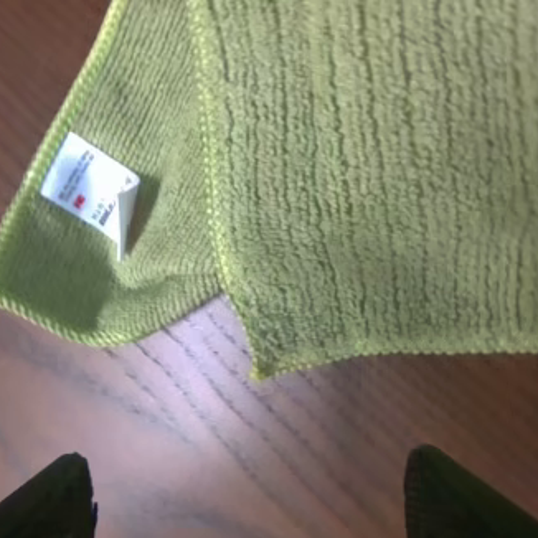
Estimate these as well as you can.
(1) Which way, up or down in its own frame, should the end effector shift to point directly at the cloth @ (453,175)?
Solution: up
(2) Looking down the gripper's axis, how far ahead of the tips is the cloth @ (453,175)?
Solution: 6.1 cm
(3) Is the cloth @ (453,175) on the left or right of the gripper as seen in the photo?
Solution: right
